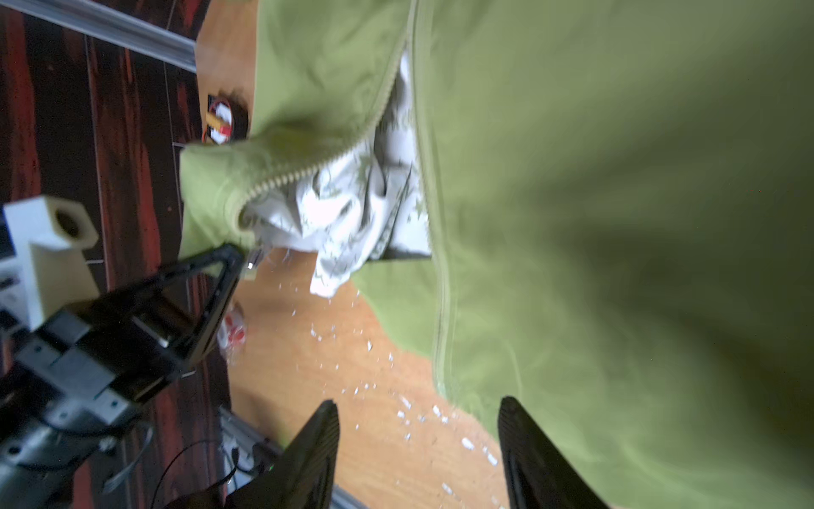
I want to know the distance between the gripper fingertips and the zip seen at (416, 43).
17.1 centimetres.
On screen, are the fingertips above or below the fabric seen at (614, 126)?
Below.
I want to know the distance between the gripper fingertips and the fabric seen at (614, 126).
12.3 centimetres.
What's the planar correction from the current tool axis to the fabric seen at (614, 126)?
Right: 7.8 centimetres / up: 7.9 centimetres.
